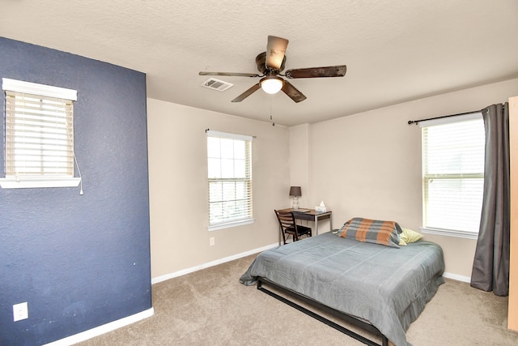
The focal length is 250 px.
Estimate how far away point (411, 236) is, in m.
3.371
